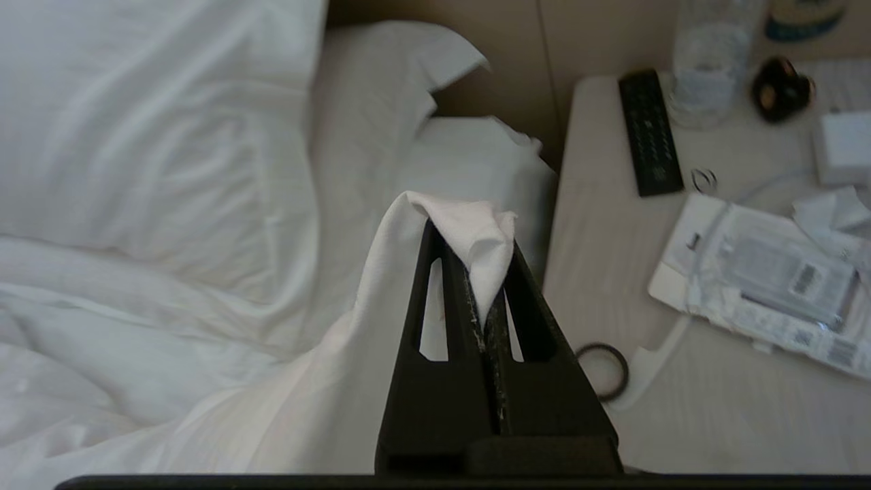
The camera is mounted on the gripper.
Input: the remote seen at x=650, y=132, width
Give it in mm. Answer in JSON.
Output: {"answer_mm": 50}
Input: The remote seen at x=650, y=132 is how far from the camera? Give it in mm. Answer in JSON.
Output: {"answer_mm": 541}
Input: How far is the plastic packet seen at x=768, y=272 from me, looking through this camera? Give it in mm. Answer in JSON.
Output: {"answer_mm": 423}
